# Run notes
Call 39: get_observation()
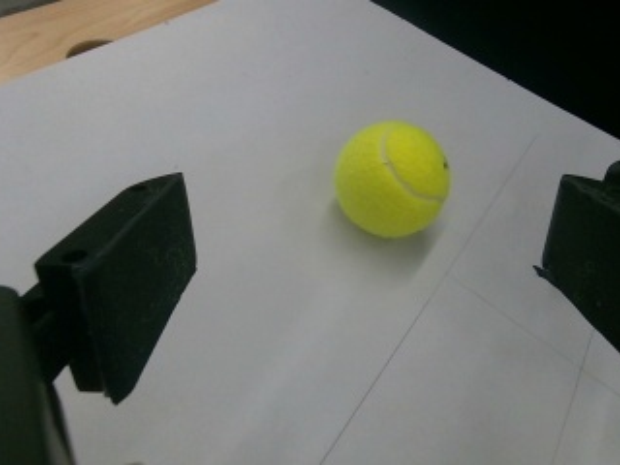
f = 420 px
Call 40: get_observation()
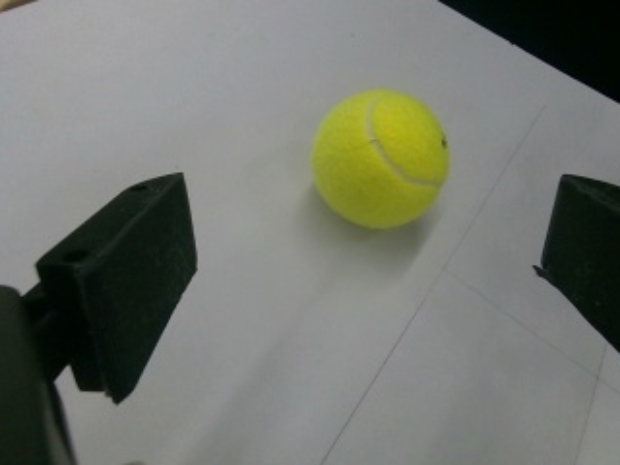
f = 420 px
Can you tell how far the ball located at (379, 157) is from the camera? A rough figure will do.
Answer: 7 inches
